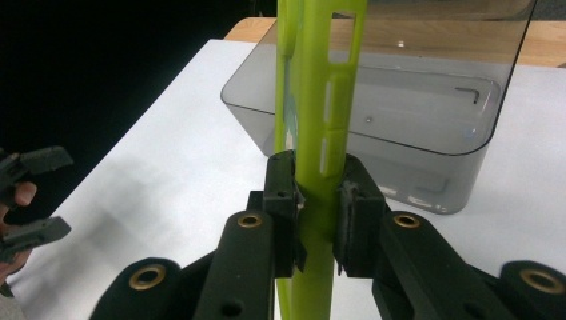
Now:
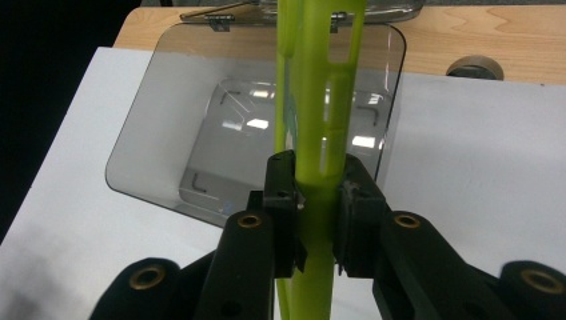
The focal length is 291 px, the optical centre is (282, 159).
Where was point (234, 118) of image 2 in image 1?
hidden
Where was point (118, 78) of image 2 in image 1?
[222, 60]
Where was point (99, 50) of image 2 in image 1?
[210, 41]
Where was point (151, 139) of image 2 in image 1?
[259, 83]
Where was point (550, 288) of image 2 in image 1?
on the gripper
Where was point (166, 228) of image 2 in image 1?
[243, 176]
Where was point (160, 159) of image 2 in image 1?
[259, 107]
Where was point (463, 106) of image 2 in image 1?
out of view
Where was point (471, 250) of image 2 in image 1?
out of view
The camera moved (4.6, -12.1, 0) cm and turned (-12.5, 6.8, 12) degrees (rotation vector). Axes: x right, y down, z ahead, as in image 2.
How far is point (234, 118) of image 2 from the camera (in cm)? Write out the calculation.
Match in image 1: hidden, so can't triangulate
Estimated depth ≈ 34.9 cm
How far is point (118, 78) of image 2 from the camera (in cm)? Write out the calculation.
Match in image 1: (222, 60)
Lens distortion: small
With the camera's turn undone = (222, 60) rotated by (12.5, -6.8, -12) degrees = (147, -2)
Shift in y = -2 − 78 = -80 px
Pixels from centre = -2 − 159 = -161 px
Depth = (focal length × move down − pixels from centre × move ahead) ÷ shift = (291 × (-12.1) − (-161) × 0) ÷ (-80) = (-3521.1 − 0) ÷ (-80) = -3521.1 ÷ (-80) = 44.0 cm
